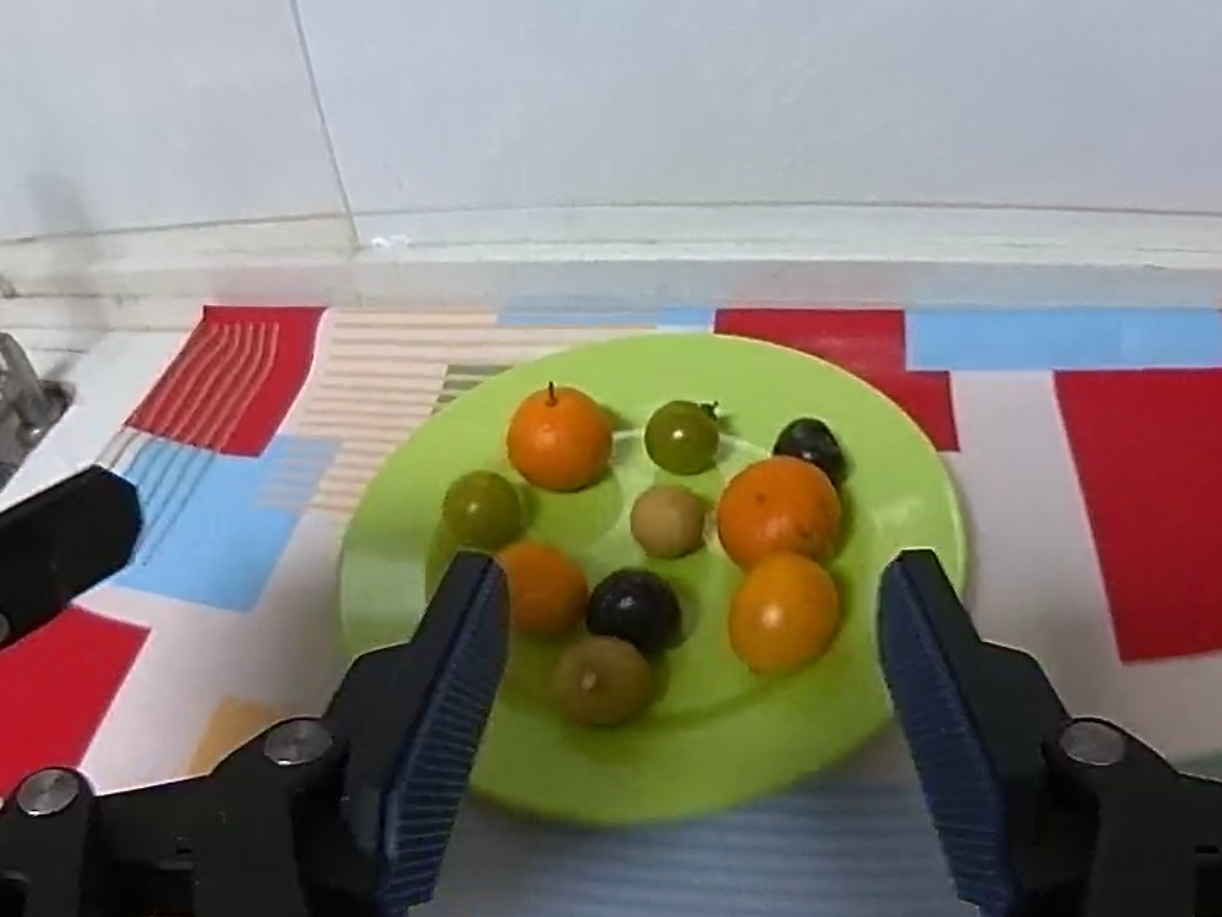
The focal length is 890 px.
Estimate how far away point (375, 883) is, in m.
0.063
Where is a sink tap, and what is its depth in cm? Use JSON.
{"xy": [9, 389], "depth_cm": 40.0}
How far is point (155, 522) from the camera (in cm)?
33.5
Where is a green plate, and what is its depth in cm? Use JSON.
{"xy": [732, 736], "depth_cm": 23.7}
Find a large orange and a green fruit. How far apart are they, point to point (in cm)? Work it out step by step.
Large orange: pixel (780, 501), depth ≈ 28.0 cm
Green fruit: pixel (683, 436), depth ≈ 32.7 cm
Offset across the image ≈ 3.5 cm
Depth offset = 32.7 - 28.0 = 4.7 cm
Distance = sqrt(offset across the image^2 + depth offset^2) = sqrt(3.5^2 + 4.7^2) = 5.9 cm
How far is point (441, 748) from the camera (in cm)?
8.6
